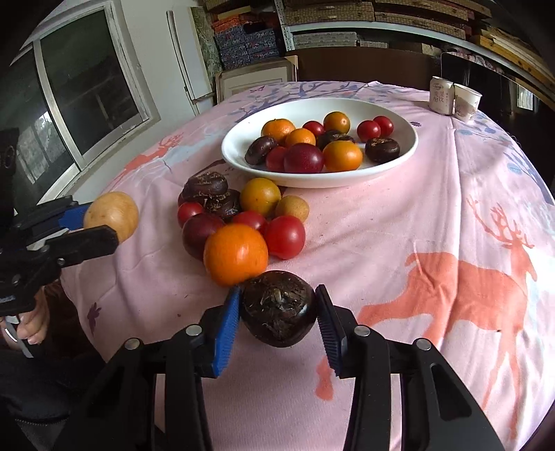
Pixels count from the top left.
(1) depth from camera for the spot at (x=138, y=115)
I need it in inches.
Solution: Depth: 41 inches.
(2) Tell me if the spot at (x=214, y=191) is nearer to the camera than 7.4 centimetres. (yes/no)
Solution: no
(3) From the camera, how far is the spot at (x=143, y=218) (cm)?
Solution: Around 25 centimetres.
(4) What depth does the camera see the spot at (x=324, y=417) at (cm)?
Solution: 8 centimetres, roughly.
